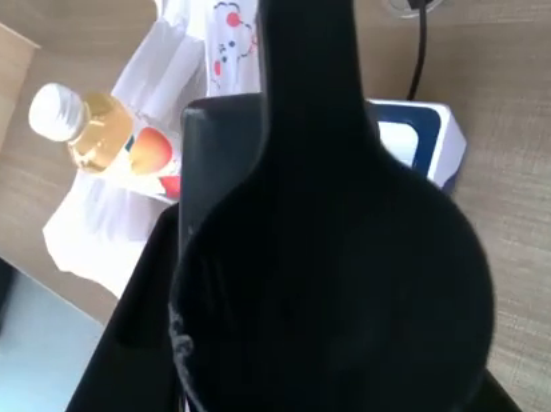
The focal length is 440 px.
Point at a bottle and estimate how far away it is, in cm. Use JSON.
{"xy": [120, 147], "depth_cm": 35.1}
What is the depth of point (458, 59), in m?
0.34
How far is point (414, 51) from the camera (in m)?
0.36
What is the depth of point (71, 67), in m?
0.65
